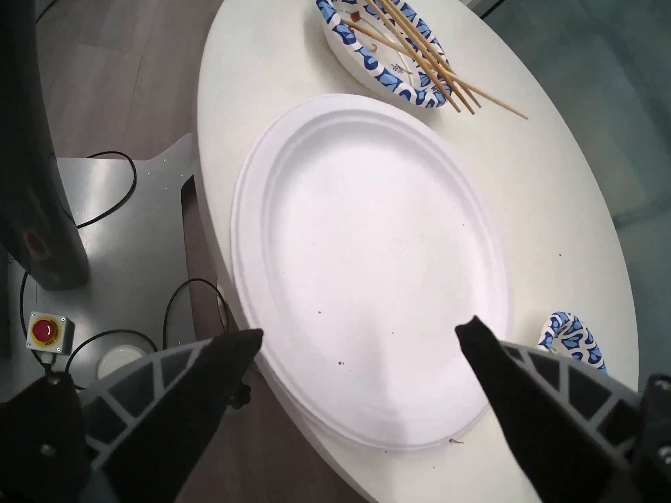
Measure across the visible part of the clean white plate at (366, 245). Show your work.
True size ~ 24.7 cm
Edges: (286, 112), (454, 436)
Size in pixels = sqrt((454 - 286)**2 + (436 - 112)**2) = 365 px
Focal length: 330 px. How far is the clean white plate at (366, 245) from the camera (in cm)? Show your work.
Distance = focal length * true size / size in pixels = 330 * 24.7 / 365 = 22.3 cm
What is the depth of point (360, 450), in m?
0.20
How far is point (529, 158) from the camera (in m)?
0.52
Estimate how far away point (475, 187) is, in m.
0.33
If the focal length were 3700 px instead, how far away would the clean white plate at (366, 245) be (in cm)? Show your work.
Distance = focal length * true size / size in pixels = 3700 * 24.7 / 365 = 250.4 cm
